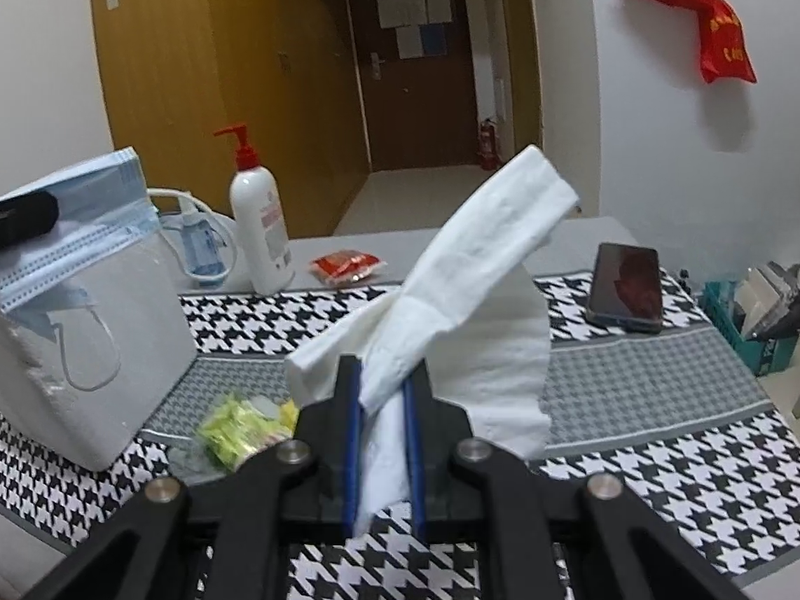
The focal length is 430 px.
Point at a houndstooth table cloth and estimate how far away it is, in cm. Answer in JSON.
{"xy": [660, 482], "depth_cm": 19.8}
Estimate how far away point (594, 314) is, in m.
0.359
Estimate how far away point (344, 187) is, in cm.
307.1
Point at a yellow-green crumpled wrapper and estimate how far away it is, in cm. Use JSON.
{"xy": [233, 426], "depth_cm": 24.2}
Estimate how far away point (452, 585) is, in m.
0.174
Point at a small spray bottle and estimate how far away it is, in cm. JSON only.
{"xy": [195, 247], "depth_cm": 52.4}
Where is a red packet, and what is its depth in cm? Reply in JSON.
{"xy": [347, 266], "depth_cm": 48.7}
